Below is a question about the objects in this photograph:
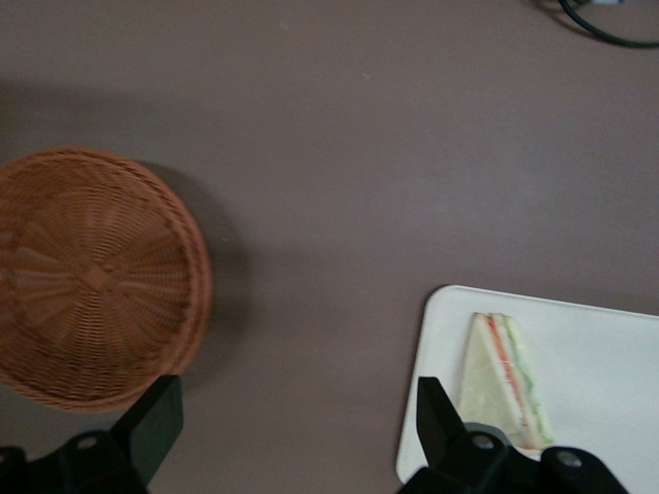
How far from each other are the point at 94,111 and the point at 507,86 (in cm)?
47.3

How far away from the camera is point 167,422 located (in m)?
0.135

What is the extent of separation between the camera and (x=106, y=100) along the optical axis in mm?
458

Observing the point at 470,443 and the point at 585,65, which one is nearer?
the point at 470,443

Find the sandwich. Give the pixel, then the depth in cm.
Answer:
(505, 382), 47.6 cm

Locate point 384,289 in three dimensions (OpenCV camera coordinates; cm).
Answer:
(6.2, 4.4, 47.3)

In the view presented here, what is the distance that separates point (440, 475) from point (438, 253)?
397 mm

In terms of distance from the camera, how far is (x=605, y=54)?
441 mm

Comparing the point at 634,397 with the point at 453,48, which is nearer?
the point at 453,48

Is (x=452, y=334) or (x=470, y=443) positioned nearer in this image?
(x=470, y=443)

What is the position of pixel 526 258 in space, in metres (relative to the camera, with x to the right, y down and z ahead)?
(0.227, 0.008, 0.465)

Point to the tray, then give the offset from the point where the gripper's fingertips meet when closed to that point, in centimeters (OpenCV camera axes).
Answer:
[607,360], offset (34.0, 7.7, 31.0)

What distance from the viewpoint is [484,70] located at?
44.6cm

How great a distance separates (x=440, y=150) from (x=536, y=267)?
0.177 m

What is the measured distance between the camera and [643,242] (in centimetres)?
46.0

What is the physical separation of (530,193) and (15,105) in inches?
23.74

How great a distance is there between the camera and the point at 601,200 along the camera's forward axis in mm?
456

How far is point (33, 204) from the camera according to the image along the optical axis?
0.459 metres

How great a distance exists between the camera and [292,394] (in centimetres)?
48.9
